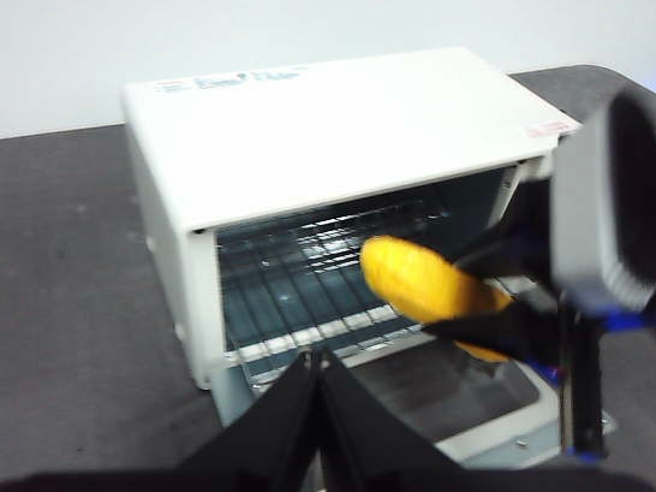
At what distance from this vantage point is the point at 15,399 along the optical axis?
1.487ft

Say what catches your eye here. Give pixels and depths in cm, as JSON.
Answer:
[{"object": "oven", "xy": [332, 132], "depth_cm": 42.9}, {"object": "corn", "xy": [423, 288], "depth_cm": 31.8}]

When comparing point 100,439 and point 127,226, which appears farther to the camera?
point 127,226

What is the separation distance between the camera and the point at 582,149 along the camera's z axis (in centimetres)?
22.4

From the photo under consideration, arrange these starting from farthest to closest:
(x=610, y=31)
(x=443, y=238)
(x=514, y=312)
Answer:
(x=610, y=31) > (x=443, y=238) > (x=514, y=312)

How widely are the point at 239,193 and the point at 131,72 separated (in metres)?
0.49

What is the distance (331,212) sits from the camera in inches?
23.32

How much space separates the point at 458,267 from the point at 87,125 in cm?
64.3

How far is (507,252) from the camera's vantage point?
32.1 centimetres

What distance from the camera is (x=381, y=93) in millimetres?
486

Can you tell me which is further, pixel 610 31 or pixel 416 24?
pixel 610 31

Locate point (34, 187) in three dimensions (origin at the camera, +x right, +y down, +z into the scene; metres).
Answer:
(-0.366, -0.073, 0.678)

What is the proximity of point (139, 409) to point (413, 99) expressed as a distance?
13.94 inches

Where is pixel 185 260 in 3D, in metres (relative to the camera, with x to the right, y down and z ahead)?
(-0.091, 0.009, 0.347)

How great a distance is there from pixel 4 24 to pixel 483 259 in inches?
25.61

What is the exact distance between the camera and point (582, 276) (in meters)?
0.22

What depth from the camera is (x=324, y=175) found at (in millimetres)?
384

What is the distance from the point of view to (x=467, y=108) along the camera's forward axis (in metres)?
0.47
